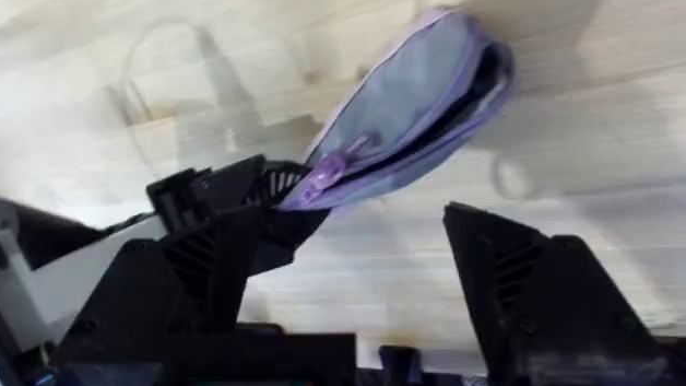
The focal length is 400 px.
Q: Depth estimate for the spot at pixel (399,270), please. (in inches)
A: 16.7
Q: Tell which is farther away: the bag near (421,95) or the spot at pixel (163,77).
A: spot at pixel (163,77)
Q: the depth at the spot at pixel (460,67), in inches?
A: 9.1
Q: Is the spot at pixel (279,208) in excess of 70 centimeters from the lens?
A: no
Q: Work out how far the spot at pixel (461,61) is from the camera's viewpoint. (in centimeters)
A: 23.2
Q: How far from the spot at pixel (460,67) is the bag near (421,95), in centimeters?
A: 2.9
